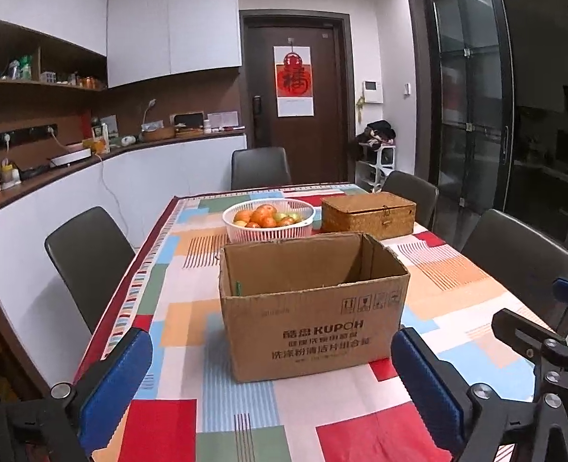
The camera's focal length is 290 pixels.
how far apart point <148, 418> and the closed wicker box @ <367, 214>
I need it in cm. No need to be exact. Number only.

66

Of the two, the colourful patchwork tablecloth @ <247, 437> and the closed wicker box @ <367, 214>, which one is farther back?

closed wicker box

How far are point <211, 98> and the open brown cardboard box @ <313, 304> from each other, in cm? No need to be exact. Number only.

223

In this image, is point <211, 98> over 330 cm away from the camera?

No

Tell me how far into the scene the open brown cardboard box @ <313, 304> sits, measured from the camera. I need it in cm. No need to be exact. Number only.

32

